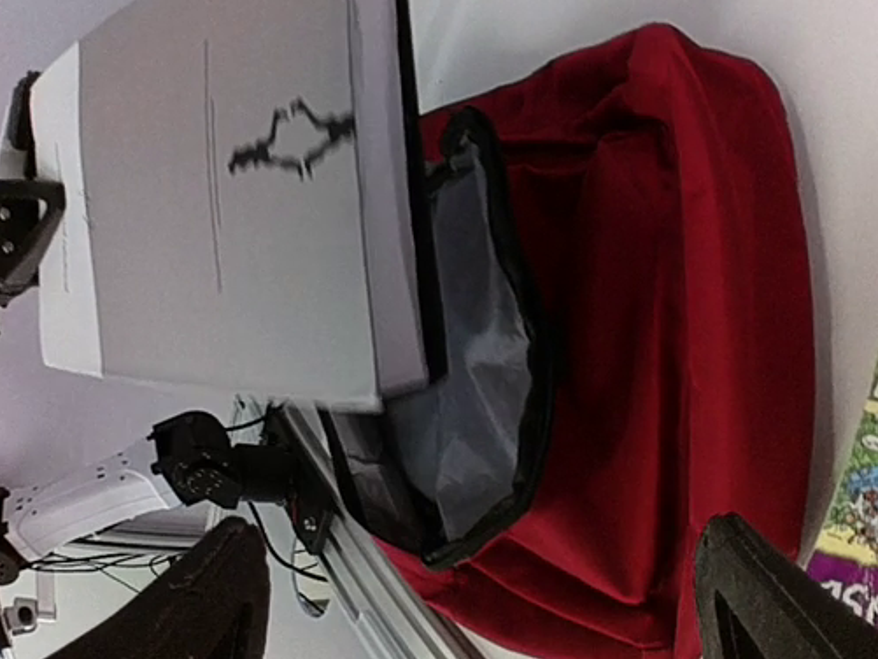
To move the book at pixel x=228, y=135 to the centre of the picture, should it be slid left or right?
Right.
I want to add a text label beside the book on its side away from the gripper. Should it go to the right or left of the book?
Left.
